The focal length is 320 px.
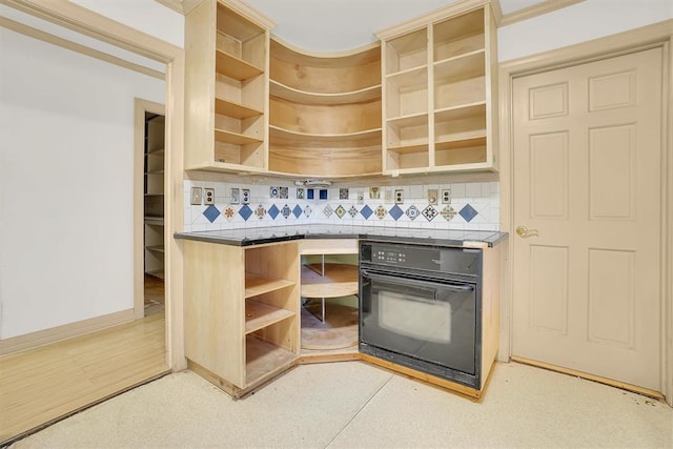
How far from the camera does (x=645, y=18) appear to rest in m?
1.74

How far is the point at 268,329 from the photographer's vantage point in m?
2.32

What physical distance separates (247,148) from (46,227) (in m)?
1.73

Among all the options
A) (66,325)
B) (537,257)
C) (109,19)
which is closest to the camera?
(109,19)

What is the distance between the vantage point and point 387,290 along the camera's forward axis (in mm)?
2010

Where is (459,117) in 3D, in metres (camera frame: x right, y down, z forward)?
(0.86, -0.75, 2.23)

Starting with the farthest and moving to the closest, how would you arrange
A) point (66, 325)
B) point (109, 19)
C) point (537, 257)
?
point (66, 325) > point (537, 257) > point (109, 19)

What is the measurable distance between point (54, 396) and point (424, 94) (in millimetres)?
3027

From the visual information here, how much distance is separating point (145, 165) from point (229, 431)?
400cm

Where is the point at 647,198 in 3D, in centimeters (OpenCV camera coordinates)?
(175, -15, 179)

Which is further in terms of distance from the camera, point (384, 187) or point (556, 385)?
point (384, 187)

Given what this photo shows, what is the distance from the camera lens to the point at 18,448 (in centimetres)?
138

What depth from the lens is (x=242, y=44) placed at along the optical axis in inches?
91.9

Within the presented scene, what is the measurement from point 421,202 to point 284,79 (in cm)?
152

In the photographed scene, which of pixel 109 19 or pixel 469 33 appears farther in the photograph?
pixel 469 33

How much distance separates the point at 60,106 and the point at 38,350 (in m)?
1.88

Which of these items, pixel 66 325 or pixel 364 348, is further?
pixel 66 325

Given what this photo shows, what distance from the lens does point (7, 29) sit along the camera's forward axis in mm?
2285

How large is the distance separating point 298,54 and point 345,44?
1.24 ft

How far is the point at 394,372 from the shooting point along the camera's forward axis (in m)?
2.03

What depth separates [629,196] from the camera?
183 cm

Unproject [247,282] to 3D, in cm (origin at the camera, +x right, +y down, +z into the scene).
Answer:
(-59, 38, 210)

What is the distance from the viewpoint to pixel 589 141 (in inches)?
75.6
